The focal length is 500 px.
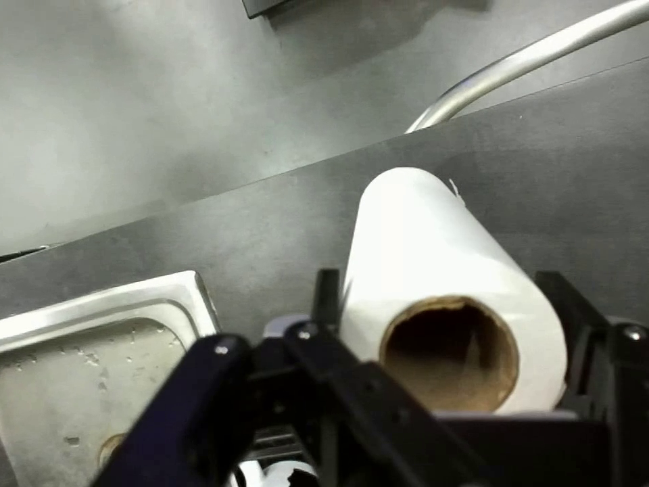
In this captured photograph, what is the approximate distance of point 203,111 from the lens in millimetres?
1411

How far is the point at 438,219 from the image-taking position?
0.182 m

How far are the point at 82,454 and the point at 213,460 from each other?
30.10 inches

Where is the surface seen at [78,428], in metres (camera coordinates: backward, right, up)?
(-0.728, -0.350, -0.264)

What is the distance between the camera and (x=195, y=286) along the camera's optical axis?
0.483 meters

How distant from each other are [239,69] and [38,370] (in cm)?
93.2

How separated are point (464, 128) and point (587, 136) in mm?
93

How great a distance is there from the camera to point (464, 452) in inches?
2.90

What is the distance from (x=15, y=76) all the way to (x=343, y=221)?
1533 mm

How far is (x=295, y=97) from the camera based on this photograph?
134.0 cm

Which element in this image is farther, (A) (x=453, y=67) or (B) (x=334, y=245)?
(A) (x=453, y=67)

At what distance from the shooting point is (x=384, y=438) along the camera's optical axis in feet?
0.262

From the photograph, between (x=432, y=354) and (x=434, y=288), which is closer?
(x=434, y=288)

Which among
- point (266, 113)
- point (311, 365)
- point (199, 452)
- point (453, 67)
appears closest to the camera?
point (199, 452)

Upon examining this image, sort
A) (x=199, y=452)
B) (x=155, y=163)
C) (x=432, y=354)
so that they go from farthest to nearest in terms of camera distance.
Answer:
1. (x=155, y=163)
2. (x=432, y=354)
3. (x=199, y=452)

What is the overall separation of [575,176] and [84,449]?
0.734 meters

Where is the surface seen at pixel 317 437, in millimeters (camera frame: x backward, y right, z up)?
(-105, -1, -41)

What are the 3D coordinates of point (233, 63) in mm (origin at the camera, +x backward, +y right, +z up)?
(-1367, -246, 490)

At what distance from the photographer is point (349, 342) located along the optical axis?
13.9 centimetres

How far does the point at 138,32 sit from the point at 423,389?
1520 millimetres

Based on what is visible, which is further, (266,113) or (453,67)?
(266,113)

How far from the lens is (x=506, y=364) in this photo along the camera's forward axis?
5.63 inches

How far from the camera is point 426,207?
0.204 meters
